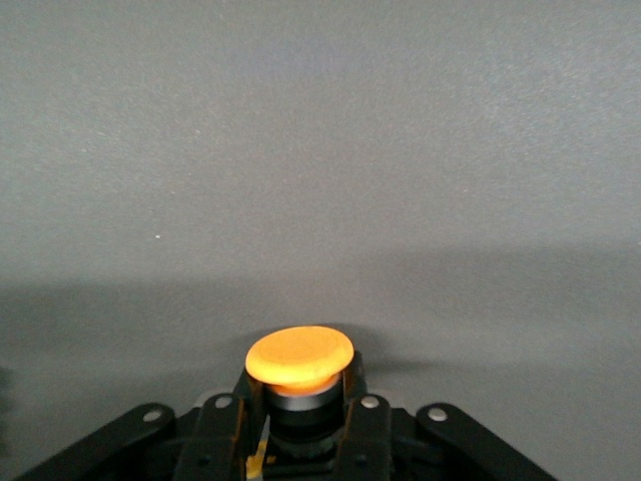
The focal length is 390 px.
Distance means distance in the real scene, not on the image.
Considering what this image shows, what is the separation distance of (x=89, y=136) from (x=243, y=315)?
4.02 inches

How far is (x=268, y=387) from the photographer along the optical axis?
14.2cm

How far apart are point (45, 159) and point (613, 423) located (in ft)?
0.909

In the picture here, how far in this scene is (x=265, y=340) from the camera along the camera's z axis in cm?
15.7

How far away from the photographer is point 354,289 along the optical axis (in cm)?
16.9

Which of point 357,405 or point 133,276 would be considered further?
point 133,276

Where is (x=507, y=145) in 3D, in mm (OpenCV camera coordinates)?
(78, -41, 162)

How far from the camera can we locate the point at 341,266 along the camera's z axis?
6.64 inches

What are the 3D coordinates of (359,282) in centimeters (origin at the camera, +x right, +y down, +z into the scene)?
(1.6, 1.7, 16.9)

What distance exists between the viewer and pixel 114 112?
0.165 m

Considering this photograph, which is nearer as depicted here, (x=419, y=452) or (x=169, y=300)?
(x=419, y=452)

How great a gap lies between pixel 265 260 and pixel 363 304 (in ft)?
0.153

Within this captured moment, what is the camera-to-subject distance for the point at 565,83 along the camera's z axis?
0.160m

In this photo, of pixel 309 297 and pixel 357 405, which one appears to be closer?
pixel 357 405

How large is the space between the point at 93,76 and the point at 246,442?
158 millimetres

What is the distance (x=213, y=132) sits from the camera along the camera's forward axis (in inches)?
6.48

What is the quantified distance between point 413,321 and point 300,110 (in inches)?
4.04

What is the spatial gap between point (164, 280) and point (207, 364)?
4.2 centimetres

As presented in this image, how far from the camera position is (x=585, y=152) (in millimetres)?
162

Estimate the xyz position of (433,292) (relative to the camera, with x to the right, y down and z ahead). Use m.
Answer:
(0.048, 0.022, 0.169)

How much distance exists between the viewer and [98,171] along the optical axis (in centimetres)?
16.7
